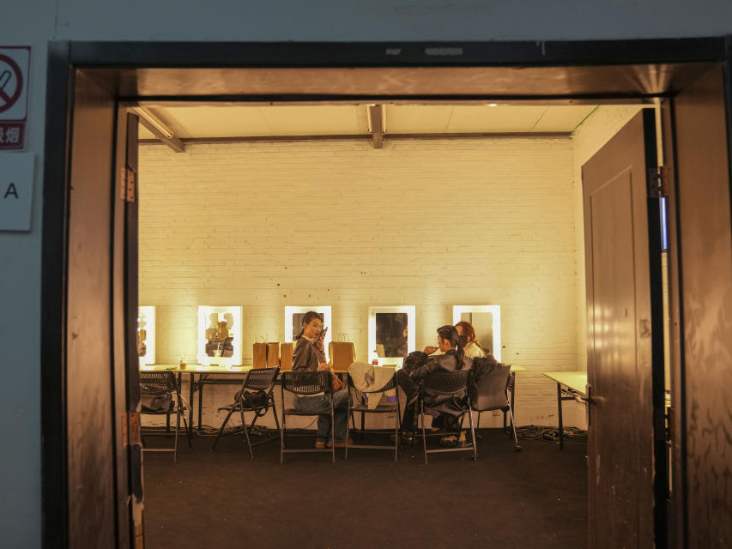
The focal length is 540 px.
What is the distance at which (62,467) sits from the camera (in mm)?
1561

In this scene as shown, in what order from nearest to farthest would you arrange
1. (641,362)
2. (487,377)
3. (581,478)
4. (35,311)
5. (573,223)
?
(35,311) < (641,362) < (581,478) < (487,377) < (573,223)

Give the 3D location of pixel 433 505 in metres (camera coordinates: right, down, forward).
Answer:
(0.51, 1.75, 4.07)

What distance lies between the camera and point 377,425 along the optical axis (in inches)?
263

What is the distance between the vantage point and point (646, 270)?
6.88 ft

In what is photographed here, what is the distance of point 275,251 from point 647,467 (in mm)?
5430

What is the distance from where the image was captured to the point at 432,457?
5.44m

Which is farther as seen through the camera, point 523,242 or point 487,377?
point 523,242

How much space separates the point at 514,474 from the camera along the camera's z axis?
15.9ft

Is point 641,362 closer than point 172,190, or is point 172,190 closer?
point 641,362

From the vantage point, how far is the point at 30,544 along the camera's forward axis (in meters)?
1.59

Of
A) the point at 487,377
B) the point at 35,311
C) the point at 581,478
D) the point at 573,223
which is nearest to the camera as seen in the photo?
the point at 35,311

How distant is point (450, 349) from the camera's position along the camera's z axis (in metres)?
5.58

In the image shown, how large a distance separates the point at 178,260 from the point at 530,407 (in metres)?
4.86

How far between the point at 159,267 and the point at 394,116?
358cm

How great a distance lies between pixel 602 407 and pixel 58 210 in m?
2.34

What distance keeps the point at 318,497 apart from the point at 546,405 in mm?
3567

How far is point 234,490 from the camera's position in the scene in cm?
445

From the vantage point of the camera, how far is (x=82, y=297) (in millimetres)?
1682

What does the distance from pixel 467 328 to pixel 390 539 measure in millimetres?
3209

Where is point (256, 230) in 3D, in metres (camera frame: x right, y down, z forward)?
(-1.42, -0.57, 6.92)

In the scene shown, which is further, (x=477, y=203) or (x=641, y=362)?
(x=477, y=203)

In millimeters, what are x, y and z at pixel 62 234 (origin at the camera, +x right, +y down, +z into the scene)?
(-900, -118, 1586)
